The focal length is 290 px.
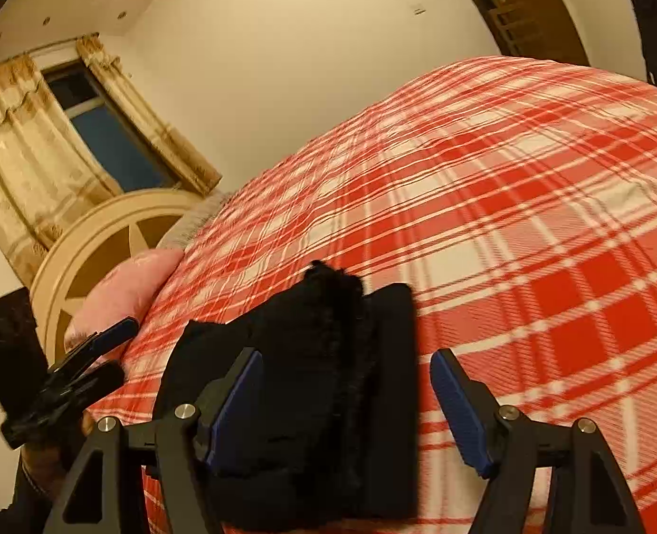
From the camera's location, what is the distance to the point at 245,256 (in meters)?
0.61

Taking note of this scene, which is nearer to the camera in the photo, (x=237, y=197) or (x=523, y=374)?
(x=523, y=374)

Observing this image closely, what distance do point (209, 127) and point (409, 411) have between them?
98.54 inches

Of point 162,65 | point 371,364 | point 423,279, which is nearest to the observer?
point 371,364

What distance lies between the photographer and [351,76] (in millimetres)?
1813

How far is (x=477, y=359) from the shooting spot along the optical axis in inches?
6.27

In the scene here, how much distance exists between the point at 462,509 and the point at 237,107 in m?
2.46

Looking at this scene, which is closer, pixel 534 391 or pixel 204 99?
pixel 534 391

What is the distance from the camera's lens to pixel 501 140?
327 mm

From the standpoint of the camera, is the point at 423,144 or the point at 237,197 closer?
the point at 423,144

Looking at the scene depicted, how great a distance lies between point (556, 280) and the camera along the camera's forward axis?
155 mm

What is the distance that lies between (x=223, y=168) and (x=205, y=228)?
1.19 metres

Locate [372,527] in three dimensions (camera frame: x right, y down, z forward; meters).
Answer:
(0.023, 0.150, 0.118)

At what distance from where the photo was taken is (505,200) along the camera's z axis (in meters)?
0.24

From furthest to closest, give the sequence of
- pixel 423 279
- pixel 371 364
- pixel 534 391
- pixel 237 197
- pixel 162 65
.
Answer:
pixel 162 65, pixel 237 197, pixel 423 279, pixel 371 364, pixel 534 391

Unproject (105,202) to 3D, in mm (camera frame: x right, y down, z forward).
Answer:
(-1231, -359, 1234)

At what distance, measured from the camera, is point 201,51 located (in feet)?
5.52

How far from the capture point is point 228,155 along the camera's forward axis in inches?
87.21

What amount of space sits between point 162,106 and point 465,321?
2724mm

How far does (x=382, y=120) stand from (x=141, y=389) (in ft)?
3.13

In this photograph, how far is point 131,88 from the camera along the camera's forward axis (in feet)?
4.83

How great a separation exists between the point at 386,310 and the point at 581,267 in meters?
0.15

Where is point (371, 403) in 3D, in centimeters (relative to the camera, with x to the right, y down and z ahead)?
(2.7, 8.8, 17.2)
